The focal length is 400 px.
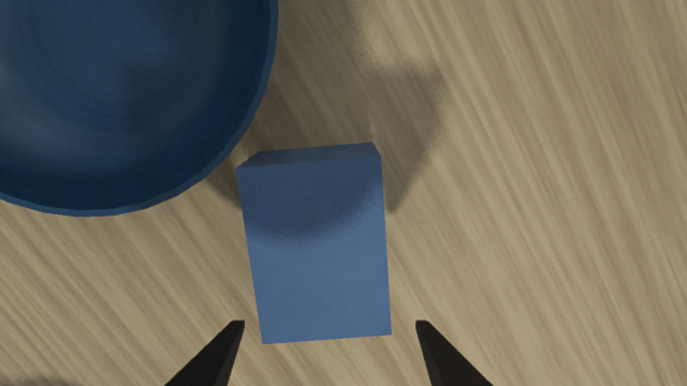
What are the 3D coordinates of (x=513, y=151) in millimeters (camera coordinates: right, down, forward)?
(88, -21, 207)

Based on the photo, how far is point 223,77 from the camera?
0.609 ft

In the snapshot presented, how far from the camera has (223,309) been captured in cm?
22.9

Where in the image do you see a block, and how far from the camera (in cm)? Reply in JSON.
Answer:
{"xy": [317, 242], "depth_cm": 17.0}

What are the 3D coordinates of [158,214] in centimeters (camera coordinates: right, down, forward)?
(-9.9, 1.2, 21.4)

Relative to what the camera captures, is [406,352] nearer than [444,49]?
No

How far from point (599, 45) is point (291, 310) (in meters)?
0.193

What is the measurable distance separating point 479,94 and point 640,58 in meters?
0.079

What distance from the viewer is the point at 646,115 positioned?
0.664 ft

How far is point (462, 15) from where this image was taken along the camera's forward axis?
19.0 centimetres

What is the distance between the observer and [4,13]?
183mm

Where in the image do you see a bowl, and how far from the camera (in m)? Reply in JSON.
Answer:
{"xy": [125, 98], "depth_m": 0.195}

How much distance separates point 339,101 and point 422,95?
0.041m

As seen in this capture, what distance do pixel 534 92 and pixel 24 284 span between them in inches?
11.54

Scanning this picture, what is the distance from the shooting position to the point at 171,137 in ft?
0.628

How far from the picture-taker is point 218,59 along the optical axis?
0.187 meters

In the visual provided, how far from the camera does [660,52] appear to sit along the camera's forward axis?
0.639 ft

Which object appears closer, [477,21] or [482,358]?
[477,21]

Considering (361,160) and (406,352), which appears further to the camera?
(406,352)
